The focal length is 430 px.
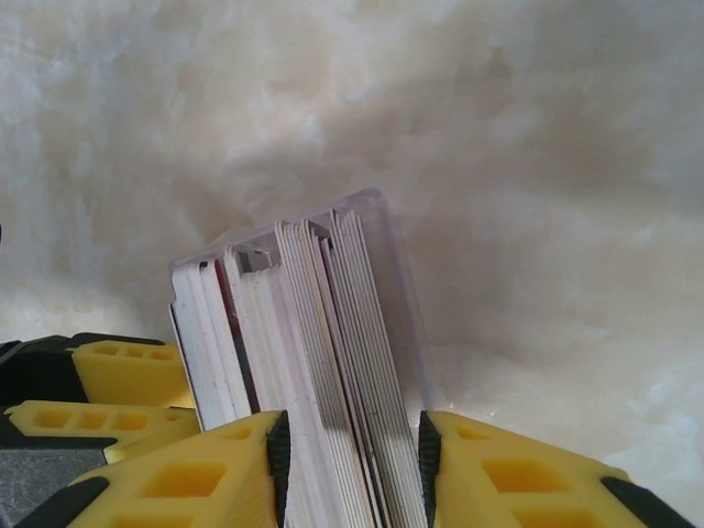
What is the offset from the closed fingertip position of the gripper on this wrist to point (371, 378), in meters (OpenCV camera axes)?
(0.004, -0.009, 0.012)

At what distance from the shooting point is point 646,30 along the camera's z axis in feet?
0.421

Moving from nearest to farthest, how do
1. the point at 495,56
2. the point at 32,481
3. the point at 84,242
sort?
the point at 32,481
the point at 495,56
the point at 84,242

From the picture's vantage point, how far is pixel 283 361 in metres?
0.117

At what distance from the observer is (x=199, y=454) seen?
0.071 m

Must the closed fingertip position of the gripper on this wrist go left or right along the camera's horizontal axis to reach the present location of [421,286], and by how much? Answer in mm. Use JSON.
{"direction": "right", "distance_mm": 26}

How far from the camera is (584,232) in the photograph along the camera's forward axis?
142mm

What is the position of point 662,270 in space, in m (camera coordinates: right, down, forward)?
(0.097, 0.000, 0.133)

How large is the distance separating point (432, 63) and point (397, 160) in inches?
1.44

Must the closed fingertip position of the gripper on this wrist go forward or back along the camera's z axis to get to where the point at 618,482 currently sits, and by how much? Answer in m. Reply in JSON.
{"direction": "back", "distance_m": 0.032}

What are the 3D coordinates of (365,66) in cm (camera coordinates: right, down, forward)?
(0.5, -7.9, 16.8)

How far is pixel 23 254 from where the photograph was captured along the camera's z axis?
291 millimetres

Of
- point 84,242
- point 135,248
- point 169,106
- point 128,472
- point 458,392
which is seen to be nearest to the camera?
point 128,472

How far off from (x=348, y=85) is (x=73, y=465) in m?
0.161

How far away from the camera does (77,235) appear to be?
0.262 metres

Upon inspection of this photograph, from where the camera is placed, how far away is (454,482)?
0.228 ft

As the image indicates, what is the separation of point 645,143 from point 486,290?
2.66 inches

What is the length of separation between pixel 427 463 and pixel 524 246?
9.0cm

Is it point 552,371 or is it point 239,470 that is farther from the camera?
point 552,371

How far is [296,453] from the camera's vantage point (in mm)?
120

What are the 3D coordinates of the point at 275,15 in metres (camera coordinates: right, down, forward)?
(-0.033, -0.108, 0.183)

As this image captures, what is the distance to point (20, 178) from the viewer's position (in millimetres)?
282

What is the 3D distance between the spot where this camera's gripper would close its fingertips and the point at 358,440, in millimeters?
17

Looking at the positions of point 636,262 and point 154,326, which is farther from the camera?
point 154,326

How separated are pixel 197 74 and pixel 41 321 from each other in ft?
0.680

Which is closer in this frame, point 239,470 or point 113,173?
point 239,470

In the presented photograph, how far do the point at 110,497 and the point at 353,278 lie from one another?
2.50 inches
